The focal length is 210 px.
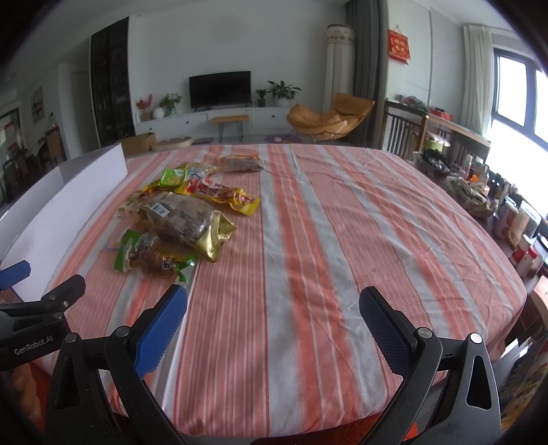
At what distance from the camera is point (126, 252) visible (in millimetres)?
244

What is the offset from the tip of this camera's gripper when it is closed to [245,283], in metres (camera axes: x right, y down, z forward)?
(-0.032, 0.030, 0.110)

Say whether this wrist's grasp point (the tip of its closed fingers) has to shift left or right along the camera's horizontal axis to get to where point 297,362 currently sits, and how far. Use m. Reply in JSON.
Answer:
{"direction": "right", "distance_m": 0.022}

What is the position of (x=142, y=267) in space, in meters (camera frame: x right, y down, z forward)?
(-0.168, 0.054, 0.236)

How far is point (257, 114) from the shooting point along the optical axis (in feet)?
8.328

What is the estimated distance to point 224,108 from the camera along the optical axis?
2590 millimetres

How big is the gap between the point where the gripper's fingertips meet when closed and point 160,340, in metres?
0.076

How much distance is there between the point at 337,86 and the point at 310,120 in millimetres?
910

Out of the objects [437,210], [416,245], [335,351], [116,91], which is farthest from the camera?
[116,91]

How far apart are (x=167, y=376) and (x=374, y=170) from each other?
0.612 metres

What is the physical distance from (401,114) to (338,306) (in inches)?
95.75

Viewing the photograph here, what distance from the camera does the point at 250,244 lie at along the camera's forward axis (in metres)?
0.294

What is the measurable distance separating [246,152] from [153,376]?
23.03 inches

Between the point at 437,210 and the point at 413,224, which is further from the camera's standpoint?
the point at 437,210

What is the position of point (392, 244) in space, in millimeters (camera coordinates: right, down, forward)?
(186, 28, 288)

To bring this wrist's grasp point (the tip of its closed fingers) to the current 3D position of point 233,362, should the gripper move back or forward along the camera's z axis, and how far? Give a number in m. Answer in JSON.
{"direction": "forward", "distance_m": 0.035}

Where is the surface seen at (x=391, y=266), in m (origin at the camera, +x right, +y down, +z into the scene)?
(0.165, 0.056, 0.255)

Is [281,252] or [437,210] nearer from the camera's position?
[281,252]

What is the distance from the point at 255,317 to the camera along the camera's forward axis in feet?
0.672

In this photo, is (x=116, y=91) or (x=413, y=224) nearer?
(x=413, y=224)

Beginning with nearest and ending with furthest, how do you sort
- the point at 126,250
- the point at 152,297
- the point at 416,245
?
the point at 152,297, the point at 126,250, the point at 416,245

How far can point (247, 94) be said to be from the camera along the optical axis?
8.172 feet

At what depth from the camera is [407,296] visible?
21.4 cm

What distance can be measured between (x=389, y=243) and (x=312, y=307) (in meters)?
0.169

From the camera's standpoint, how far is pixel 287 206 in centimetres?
36.9

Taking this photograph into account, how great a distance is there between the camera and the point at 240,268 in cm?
25.8

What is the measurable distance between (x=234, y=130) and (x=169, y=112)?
3.495ft
